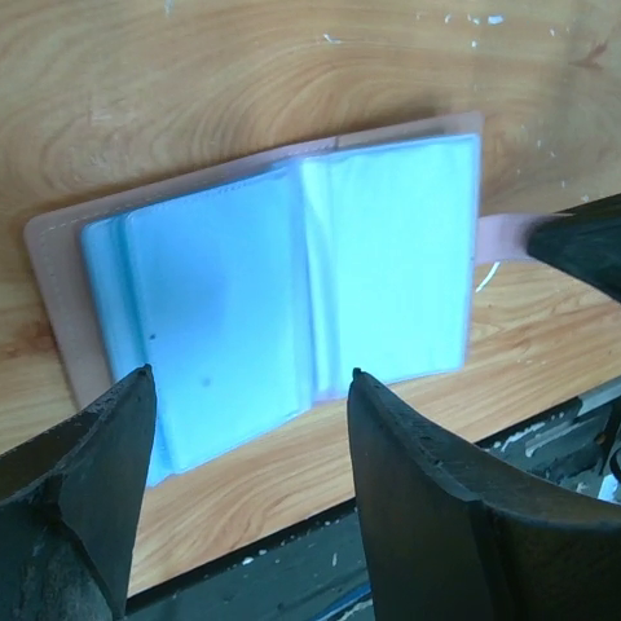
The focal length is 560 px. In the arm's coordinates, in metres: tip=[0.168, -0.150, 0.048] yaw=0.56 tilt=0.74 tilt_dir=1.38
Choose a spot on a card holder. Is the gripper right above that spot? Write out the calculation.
Card holder: pixel (280, 278)
Spot straight below the gripper: (198, 339)
Offset right in the picture ≈ 0.031 m
Offset up in the picture ≈ 0.015 m
Picture right, in the arm's axes = (cos(yaw), sin(yaw)) = (cos(0.56), sin(0.56)) = (0.847, 0.531)
Picture up, in the arm's axes = (-sin(yaw), cos(yaw)) = (-0.531, 0.847)
Move = offset right × picture right + offset up × picture up = 0.031 × (0.847, 0.531) + 0.015 × (-0.531, 0.847) = (0.018, 0.029) m
Goal = tip + move = (0.168, -0.150) + (0.018, 0.029) = (0.186, -0.121) m
Distance to move = √(0.018² + 0.029²) = 0.034 m
Lined up (within 0.02 m)? 0.034 ≥ 0.02, so no
